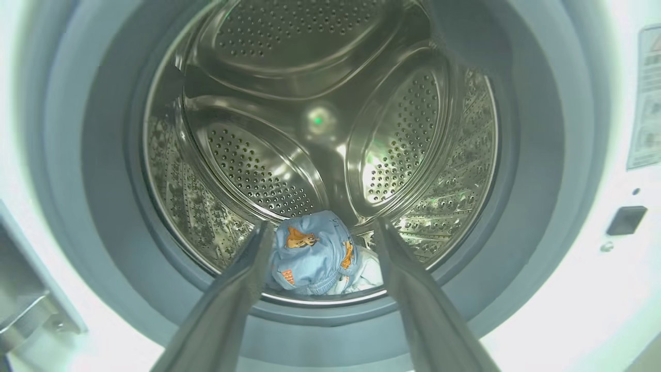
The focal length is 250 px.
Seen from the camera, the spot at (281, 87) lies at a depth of 384 mm.
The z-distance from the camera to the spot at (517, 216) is 179 mm.
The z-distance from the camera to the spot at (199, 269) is 237 mm.
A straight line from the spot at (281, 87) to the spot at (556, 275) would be 378 mm long.
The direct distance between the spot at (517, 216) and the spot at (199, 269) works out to 270 mm.
